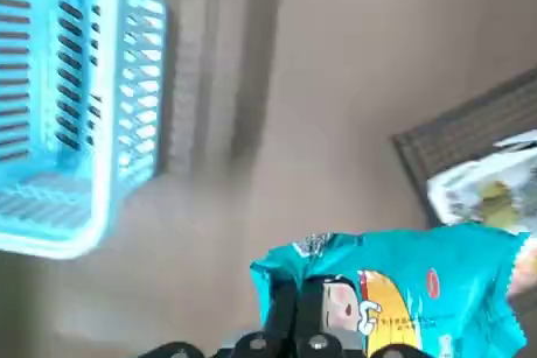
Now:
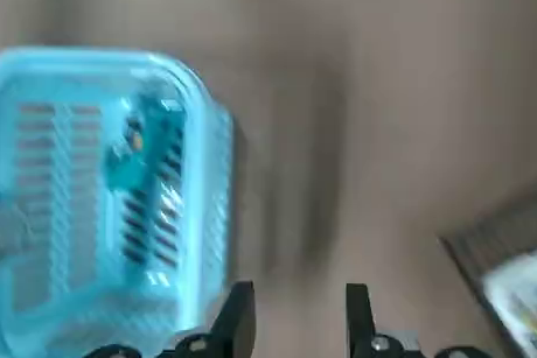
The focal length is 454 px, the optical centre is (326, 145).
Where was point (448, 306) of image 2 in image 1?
[391, 202]
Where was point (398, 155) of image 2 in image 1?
[356, 53]
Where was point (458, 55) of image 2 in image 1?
out of view
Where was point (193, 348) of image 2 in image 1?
on the gripper
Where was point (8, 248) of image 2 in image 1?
out of view
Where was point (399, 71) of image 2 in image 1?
out of view
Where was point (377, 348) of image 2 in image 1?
on the gripper
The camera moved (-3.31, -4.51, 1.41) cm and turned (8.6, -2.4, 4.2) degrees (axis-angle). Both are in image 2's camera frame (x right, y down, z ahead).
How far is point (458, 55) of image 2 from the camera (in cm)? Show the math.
In image 1: out of view, so can't triangulate
Depth by eye ≈ 54.1 cm
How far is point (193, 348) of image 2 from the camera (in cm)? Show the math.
In image 1: it moves with the camera, so can't triangulate
Depth by eye ≈ 10.6 cm
